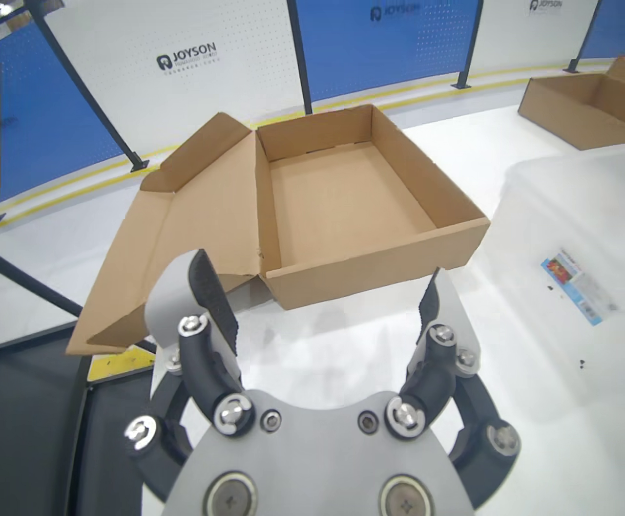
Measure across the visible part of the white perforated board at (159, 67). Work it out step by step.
Actual span: about 126.9 cm
Edge pixels: (84, 81), (293, 44)
Apparent span = sqrt((293 - 84)^2 + (81 - 44)^2) = 212 px
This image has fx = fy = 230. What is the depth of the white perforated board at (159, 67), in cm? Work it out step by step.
Distance from the camera = focal length * actual span / apparent span = 230 * 126.9 / 212 = 137.7 cm
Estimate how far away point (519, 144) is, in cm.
38.1
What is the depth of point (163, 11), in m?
1.127
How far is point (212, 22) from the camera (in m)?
1.235
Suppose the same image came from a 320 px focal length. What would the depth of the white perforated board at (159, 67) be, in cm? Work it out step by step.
Distance from the camera = focal length * actual span / apparent span = 320 * 126.9 / 212 = 191.5 cm
